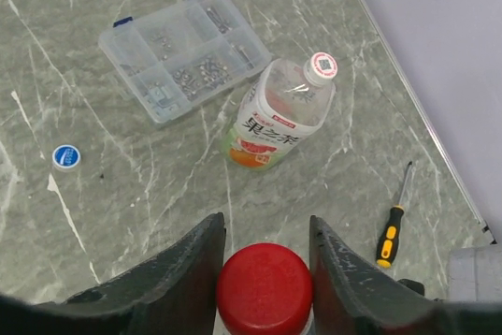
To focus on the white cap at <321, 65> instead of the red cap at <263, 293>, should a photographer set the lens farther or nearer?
farther

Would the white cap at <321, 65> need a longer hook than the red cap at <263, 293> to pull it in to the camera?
yes

